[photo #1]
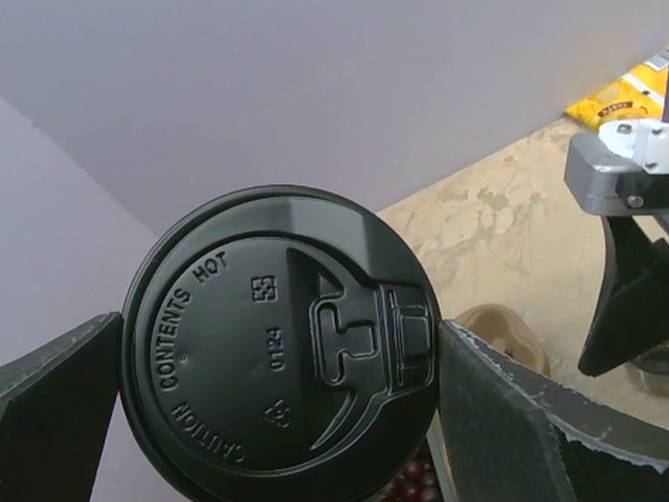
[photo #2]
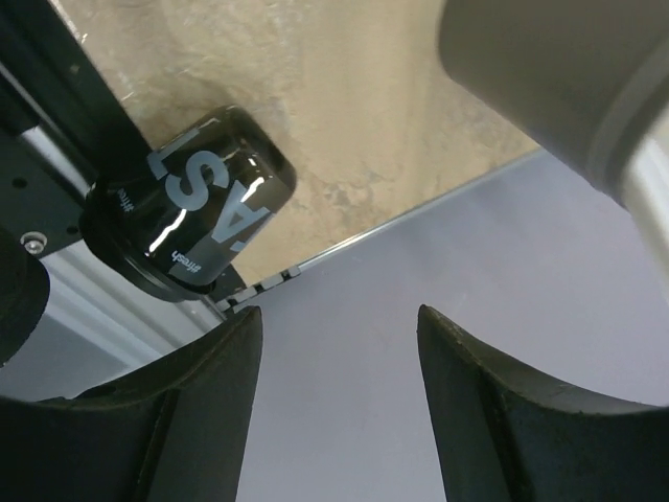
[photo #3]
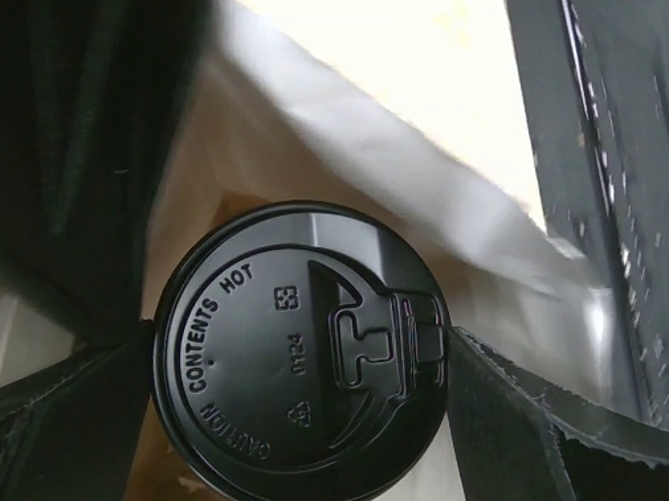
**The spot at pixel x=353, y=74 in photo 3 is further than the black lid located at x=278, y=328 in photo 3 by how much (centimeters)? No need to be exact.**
About 26 cm

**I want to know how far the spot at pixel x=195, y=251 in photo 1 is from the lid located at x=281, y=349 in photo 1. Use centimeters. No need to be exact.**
About 3 cm

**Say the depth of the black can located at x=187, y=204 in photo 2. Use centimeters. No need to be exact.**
About 21 cm

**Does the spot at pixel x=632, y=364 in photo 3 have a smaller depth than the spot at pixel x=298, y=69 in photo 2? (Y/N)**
N

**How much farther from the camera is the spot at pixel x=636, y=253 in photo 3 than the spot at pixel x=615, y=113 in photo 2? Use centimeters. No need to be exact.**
14 cm

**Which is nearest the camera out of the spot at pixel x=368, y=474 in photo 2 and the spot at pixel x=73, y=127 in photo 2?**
The spot at pixel x=73, y=127 in photo 2

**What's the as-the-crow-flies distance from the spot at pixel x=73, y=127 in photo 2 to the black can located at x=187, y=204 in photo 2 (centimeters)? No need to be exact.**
About 9 cm

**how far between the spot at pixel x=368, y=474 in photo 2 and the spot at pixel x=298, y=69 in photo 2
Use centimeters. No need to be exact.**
About 31 cm

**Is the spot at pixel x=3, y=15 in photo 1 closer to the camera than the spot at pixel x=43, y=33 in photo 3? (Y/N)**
N

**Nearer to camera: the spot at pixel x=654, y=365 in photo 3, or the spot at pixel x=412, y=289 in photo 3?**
The spot at pixel x=412, y=289 in photo 3

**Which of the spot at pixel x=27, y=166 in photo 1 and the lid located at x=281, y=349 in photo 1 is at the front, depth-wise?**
The lid located at x=281, y=349 in photo 1

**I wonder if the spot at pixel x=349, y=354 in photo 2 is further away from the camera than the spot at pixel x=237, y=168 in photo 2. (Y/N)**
Y

